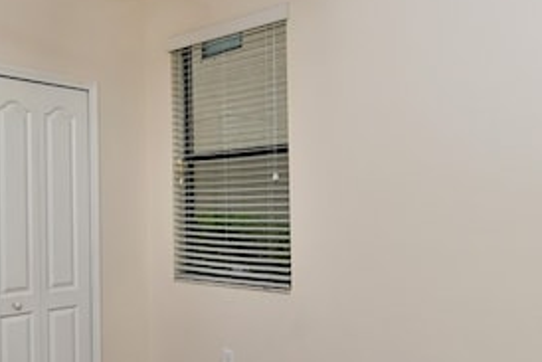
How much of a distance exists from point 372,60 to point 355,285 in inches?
44.4

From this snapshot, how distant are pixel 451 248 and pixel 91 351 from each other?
2.15 m

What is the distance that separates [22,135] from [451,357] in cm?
247

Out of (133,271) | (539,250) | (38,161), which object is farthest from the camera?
(133,271)

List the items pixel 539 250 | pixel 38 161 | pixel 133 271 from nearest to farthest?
pixel 539 250
pixel 38 161
pixel 133 271

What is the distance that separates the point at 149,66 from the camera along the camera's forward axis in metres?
4.02

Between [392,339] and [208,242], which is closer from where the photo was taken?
[392,339]

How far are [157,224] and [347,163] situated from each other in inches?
56.6

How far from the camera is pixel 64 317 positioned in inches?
133

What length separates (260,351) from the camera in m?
3.43

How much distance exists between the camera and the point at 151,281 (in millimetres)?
3945

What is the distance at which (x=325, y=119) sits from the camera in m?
3.26

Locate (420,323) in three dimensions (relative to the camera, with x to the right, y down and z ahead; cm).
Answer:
(66, 67, 293)

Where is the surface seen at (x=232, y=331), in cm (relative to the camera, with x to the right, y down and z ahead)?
(-25, 91, 355)

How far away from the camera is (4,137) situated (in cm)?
310

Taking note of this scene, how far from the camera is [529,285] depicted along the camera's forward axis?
2.69 meters

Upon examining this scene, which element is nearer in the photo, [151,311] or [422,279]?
[422,279]

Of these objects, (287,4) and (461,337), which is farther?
(287,4)

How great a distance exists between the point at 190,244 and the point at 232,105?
926 mm

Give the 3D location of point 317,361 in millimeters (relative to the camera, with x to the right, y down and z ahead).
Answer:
(221, 957, 3214)

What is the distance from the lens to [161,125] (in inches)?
155

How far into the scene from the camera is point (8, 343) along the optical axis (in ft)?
10.0

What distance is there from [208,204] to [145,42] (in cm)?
125
